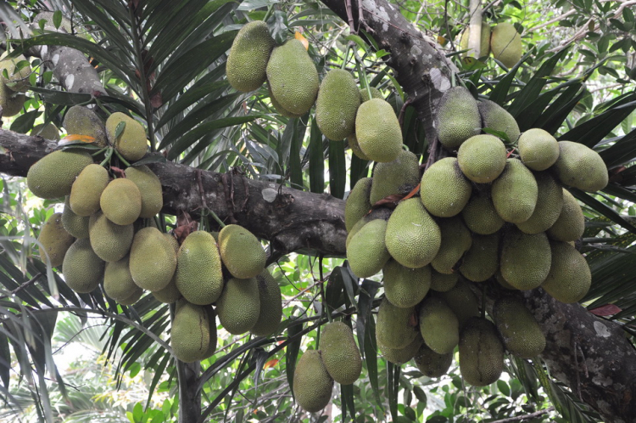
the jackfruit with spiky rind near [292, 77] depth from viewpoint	3.8 m
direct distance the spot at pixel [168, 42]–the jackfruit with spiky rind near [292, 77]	1.3 m
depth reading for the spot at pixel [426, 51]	4.2 m
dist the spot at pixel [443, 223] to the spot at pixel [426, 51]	1.0 m
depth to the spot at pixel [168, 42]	4.8 m
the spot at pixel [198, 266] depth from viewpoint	4.0 m
